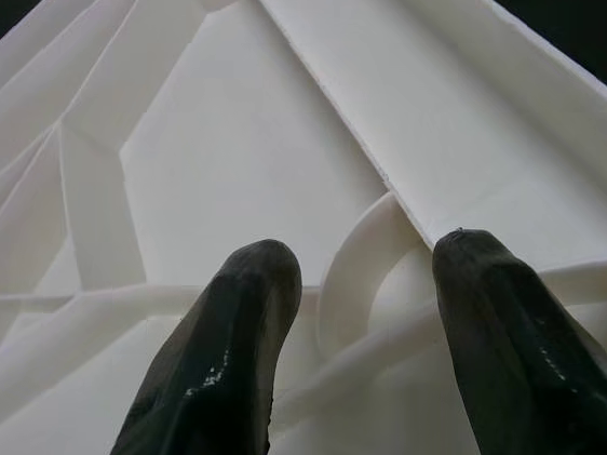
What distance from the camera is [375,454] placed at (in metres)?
0.10

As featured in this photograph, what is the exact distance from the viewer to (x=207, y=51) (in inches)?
8.68

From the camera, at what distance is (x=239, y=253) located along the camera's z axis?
90mm

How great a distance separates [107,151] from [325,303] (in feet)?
0.51

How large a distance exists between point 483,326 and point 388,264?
0.06 m

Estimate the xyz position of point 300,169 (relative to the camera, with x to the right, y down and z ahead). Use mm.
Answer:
(-1, -21, 161)

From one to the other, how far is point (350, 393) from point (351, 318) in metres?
0.02

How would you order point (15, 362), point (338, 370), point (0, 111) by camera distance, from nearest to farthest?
point (338, 370) → point (15, 362) → point (0, 111)

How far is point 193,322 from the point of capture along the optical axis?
0.07 meters

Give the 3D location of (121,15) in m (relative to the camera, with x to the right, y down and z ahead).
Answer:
(-0.092, -0.107, 0.224)

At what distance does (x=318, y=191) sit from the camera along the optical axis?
0.507 ft

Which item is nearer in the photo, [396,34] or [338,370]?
[338,370]

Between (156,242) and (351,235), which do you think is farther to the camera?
(156,242)

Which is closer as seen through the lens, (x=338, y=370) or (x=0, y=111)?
(x=338, y=370)

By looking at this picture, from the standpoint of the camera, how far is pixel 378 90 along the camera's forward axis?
149 millimetres

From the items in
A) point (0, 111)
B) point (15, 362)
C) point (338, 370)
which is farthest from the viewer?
point (0, 111)

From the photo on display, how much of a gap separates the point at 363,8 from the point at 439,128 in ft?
0.21

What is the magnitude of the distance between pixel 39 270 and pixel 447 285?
0.17m

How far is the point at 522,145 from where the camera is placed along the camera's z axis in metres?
0.13

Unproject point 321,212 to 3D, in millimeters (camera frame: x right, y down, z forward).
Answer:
(6, -5, 150)

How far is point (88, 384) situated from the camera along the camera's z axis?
150mm

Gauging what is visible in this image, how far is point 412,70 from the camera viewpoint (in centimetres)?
14.8
